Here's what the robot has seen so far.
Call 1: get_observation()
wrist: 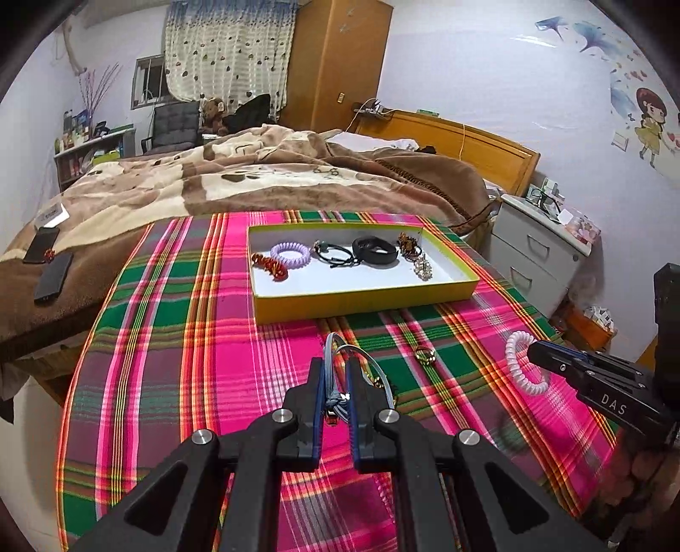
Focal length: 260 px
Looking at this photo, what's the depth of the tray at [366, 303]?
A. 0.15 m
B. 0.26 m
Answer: B
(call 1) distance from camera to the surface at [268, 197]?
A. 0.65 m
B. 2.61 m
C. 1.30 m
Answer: A
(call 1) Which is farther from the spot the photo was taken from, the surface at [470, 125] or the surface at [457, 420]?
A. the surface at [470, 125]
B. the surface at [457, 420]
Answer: A
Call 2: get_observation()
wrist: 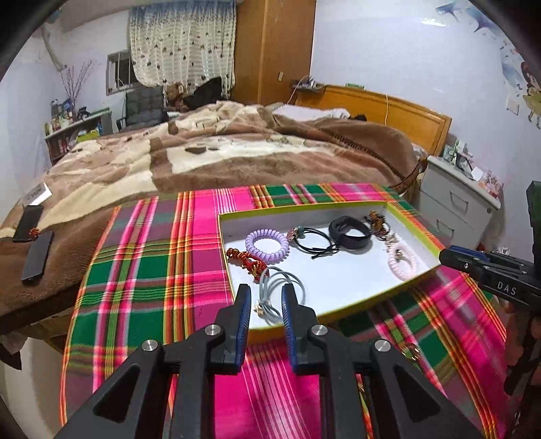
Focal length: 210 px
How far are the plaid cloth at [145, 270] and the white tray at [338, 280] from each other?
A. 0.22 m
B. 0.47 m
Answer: A
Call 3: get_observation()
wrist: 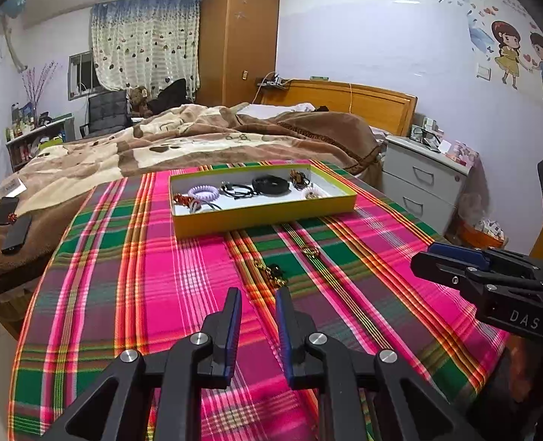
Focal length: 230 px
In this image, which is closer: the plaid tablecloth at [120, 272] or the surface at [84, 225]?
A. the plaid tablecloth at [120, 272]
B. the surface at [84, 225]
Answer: A
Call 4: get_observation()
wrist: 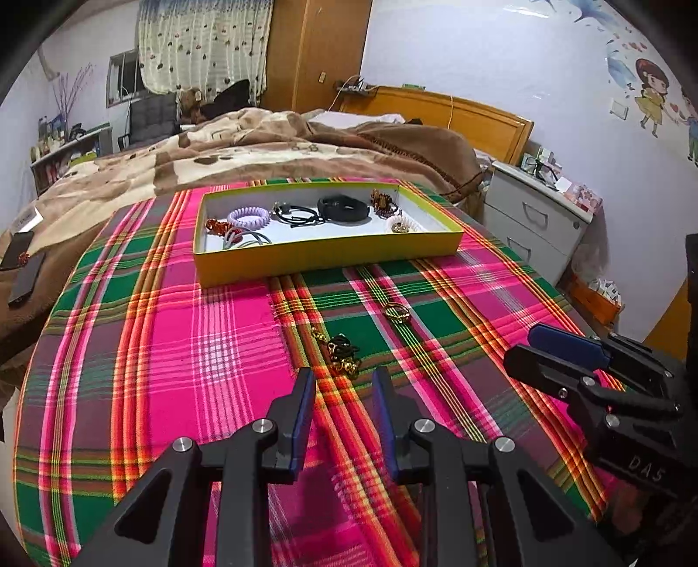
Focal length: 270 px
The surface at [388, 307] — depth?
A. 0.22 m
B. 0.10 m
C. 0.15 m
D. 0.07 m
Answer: A
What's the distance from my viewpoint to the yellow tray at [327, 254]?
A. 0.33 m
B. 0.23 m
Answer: B
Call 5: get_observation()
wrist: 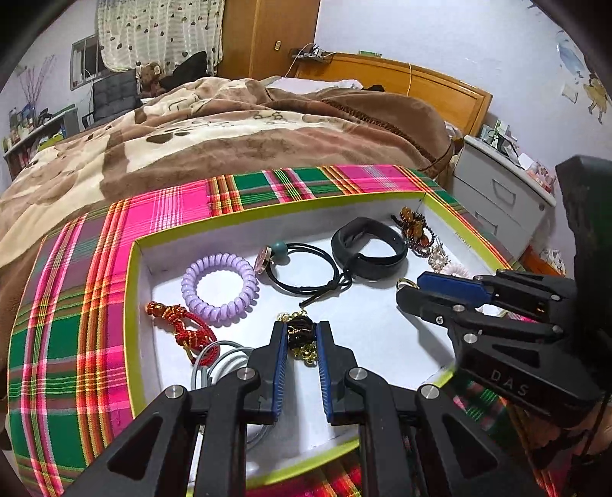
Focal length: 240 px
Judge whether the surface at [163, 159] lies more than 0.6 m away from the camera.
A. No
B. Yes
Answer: A
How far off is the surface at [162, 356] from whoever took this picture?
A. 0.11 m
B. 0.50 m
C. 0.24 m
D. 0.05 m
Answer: A
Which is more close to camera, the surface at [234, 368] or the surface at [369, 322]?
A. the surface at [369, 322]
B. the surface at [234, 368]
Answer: B
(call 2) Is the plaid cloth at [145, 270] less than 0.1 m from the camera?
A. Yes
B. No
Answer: B
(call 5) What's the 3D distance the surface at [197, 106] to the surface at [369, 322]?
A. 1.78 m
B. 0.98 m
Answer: B
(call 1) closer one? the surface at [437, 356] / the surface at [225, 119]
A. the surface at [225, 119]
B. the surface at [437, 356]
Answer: B
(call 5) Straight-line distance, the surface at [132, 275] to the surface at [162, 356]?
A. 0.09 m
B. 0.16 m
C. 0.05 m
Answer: C
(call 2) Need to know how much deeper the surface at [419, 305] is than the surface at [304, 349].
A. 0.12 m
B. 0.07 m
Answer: A
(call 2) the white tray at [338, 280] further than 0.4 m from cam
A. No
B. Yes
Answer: A
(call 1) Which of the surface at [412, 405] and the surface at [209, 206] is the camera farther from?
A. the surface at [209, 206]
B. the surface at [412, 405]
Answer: A
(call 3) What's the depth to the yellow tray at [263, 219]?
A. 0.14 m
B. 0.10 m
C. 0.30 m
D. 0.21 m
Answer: C
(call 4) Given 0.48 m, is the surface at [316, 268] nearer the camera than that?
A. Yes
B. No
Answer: A
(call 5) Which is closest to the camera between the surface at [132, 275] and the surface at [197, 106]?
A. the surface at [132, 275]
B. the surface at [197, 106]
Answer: A
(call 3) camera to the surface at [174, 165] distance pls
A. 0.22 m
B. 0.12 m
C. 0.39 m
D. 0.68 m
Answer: D
